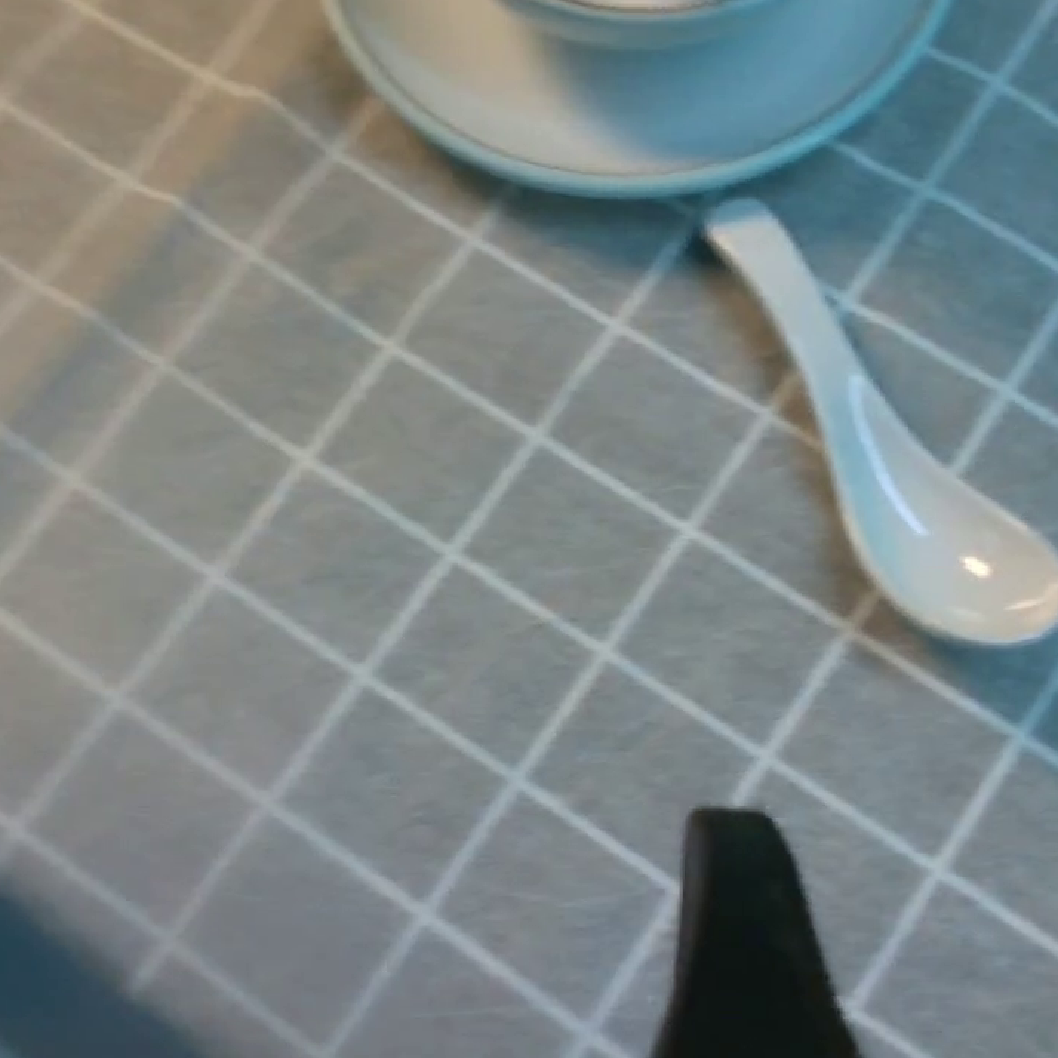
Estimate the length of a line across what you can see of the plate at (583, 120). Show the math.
Physical size ≈ 13.4 cm
Edges: (384, 98), (882, 98)
Apparent size = 882 - 384 = 498 px
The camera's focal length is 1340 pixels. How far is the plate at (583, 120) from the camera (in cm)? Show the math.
Distance from the camera = focal length × physical size / apparent size = 1340 × 13.4 / 498 = 36.1 cm
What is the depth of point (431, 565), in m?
0.35
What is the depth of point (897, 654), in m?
0.34
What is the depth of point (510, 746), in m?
0.34
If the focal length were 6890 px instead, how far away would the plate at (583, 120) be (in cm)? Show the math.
Distance from the camera = focal length × physical size / apparent size = 6890 × 13.4 / 498 = 185.4 cm
